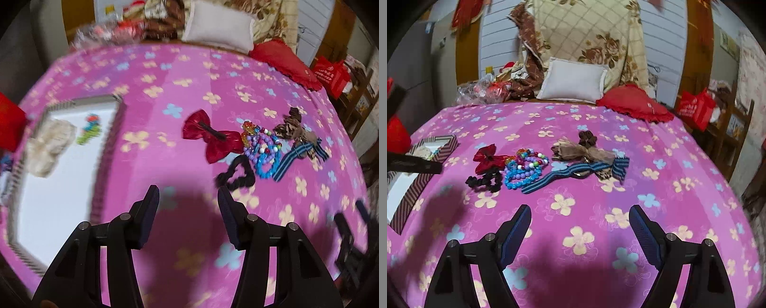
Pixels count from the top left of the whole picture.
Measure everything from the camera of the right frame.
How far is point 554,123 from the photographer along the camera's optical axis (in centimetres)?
46.3

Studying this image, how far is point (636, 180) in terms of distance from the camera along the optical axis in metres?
0.283

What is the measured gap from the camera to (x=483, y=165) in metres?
0.258

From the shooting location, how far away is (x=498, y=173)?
9.97 inches

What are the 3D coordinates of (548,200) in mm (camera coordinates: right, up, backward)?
(-47, -52, -230)

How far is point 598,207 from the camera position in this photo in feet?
0.746

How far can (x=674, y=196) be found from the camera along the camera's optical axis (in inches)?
9.84

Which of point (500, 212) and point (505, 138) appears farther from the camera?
point (505, 138)

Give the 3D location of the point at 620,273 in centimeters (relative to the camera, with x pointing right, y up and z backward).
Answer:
(5.4, -13.3, -14.5)

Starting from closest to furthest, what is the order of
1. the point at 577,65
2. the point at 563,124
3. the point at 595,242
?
the point at 595,242
the point at 563,124
the point at 577,65

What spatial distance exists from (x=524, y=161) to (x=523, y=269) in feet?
0.672

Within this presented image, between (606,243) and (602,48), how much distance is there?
1.111 metres

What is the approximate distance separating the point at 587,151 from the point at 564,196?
107 millimetres

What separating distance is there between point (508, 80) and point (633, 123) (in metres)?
0.907

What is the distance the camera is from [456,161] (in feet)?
0.917

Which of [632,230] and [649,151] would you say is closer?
[632,230]

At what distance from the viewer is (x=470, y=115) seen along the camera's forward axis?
1.776 feet
